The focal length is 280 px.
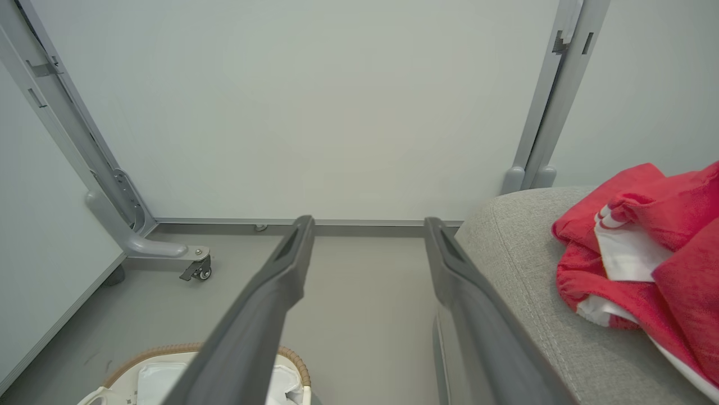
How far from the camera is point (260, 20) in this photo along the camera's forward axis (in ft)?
1.55

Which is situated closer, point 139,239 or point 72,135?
point 72,135

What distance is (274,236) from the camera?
2.636ft

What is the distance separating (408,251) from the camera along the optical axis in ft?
2.38

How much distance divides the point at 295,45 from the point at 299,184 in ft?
0.98

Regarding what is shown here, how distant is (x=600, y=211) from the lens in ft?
0.65

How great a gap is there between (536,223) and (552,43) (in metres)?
0.37

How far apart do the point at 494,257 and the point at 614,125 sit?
0.48 meters

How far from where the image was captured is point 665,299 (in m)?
0.16

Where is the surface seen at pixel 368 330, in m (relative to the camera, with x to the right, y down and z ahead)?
(0.020, 0.262, 0.561)

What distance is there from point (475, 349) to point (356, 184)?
0.60m

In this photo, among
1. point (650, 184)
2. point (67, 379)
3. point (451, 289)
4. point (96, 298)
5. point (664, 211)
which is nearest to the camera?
point (451, 289)

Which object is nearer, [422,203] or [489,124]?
[489,124]

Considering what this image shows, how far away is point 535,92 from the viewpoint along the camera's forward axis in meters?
0.51

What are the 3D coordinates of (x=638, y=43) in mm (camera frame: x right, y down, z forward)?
(482, -274, 445)

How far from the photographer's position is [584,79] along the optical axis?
48.9 cm

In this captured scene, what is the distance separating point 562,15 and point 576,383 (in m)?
0.54

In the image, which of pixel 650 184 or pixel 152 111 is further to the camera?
pixel 152 111

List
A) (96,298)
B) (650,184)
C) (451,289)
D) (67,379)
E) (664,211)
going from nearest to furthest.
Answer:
(451,289) < (664,211) < (650,184) < (67,379) < (96,298)

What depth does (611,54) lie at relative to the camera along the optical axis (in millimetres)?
461

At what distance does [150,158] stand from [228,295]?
0.38 metres

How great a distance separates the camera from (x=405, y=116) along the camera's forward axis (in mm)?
556

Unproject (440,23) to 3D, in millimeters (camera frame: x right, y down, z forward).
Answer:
(138, -303, 460)
